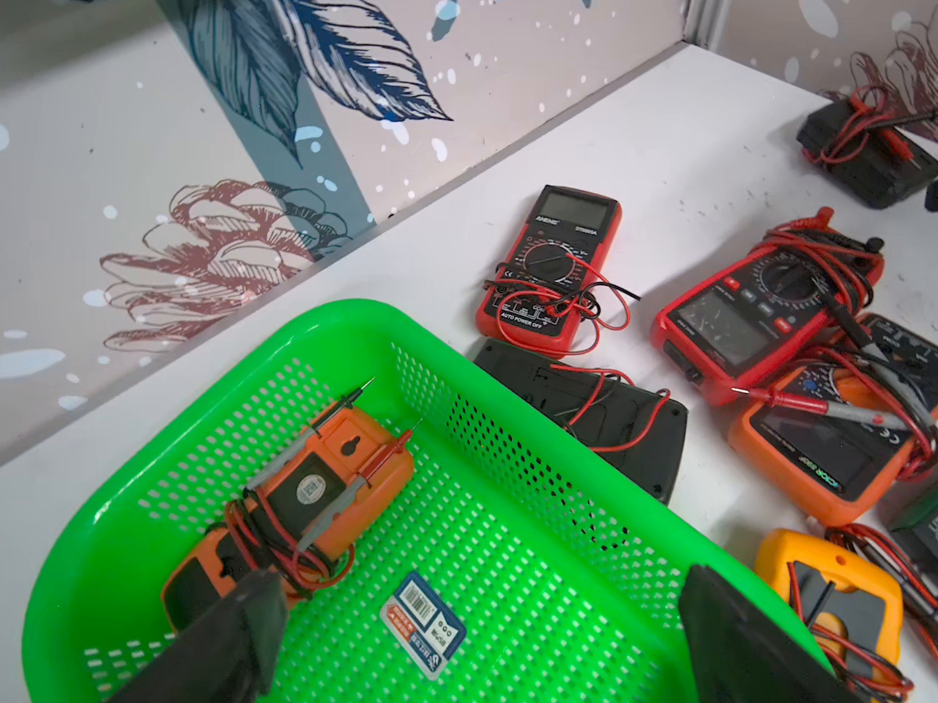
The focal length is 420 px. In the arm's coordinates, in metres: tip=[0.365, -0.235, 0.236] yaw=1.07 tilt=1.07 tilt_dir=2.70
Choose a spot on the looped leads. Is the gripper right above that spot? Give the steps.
Looped leads: pixel (279, 546)
Going straight down, the gripper lands at: (521, 630)
Offset right in the picture ≈ -0.152 m
Offset up in the picture ≈ 0.042 m
Picture right, in the arm's axes = (cos(yaw), sin(yaw)) = (cos(1.07), sin(1.07)) = (0.480, 0.877)
Picture up, in the arm's axes = (-sin(yaw), cos(yaw)) = (-0.877, 0.480)
Move = offset right × picture right + offset up × picture up = -0.152 × (0.480, 0.877) + 0.042 × (-0.877, 0.480) = (-0.110, -0.113) m
Target = tip + move = (0.365, -0.235) + (-0.110, -0.113) = (0.255, -0.348) m
Distance to move = √((-0.110)² + (-0.113)²) = 0.158 m
Lined up (within 0.02 m)? 0.158 ≥ 0.02, so no
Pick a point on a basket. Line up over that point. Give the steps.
Basket: pixel (539, 598)
Going straight down, the gripper lands at: (521, 630)
Offset right in the picture ≈ 0.012 m
Offset up in the picture ≈ 0.017 m
Picture right, in the arm's axes = (cos(yaw), sin(yaw)) = (cos(1.07), sin(1.07)) = (0.480, 0.877)
Picture up, in the arm's axes = (-sin(yaw), cos(yaw)) = (-0.877, 0.480)
Move = offset right × picture right + offset up × picture up = 0.012 × (0.480, 0.877) + 0.017 × (-0.877, 0.480) = (-0.009, 0.019) m
Target = tip + move = (0.365, -0.235) + (-0.009, 0.019) = (0.356, -0.216) m
Distance to move = √((-0.009)² + 0.019²) = 0.021 m
Lined up already (within 0.02 m)? 0.021 ≥ 0.02, so no
